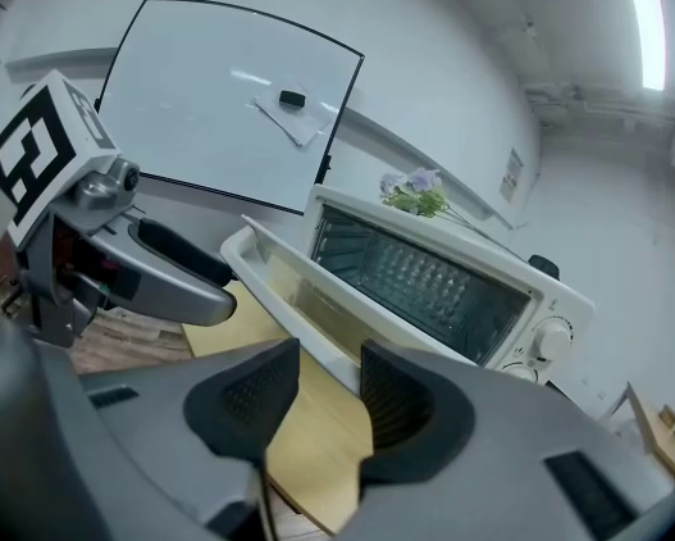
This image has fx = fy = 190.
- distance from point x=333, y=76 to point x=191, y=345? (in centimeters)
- That's roughly 110.7 cm.
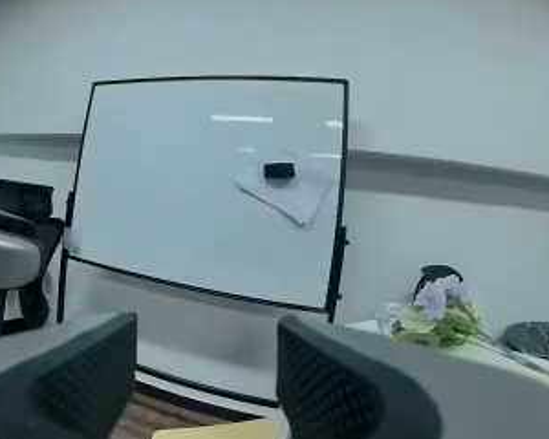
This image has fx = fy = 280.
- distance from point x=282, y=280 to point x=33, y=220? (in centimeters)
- That's roughly 114.1 cm.
